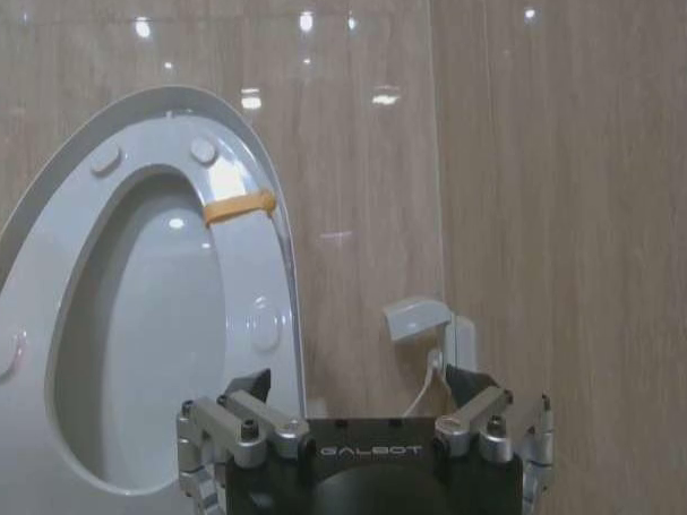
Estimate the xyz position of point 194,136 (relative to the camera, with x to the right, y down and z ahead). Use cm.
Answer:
(-21.0, -12.8, 51.7)

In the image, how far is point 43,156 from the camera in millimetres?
760

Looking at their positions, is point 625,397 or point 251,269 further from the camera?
point 251,269

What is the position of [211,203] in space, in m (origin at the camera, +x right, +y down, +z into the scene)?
(-0.173, -0.053, 0.479)

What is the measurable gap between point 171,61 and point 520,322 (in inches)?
30.85

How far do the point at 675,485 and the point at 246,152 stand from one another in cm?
52.5

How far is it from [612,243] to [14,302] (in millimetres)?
662

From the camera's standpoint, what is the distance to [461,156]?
2.359ft

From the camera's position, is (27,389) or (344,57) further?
(344,57)

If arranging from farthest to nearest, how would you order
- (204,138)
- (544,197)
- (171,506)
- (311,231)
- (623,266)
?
1. (311,231)
2. (204,138)
3. (544,197)
4. (171,506)
5. (623,266)

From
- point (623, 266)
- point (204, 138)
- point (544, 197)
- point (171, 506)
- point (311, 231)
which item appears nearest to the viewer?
point (623, 266)

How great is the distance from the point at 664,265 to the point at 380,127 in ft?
1.946

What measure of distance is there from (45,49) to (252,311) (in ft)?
2.381

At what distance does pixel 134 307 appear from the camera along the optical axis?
49.8cm

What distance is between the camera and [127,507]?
0.385 meters

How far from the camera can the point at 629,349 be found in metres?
0.329

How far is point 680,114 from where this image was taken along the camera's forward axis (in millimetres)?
276

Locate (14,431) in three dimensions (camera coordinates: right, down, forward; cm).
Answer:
(-35.9, 14.3, 39.4)

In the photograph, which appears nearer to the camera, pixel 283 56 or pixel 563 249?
pixel 563 249

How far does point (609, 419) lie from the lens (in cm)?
35.6

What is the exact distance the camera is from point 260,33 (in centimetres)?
81.1

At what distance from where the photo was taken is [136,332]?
0.492m

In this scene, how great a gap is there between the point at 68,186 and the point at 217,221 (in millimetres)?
211
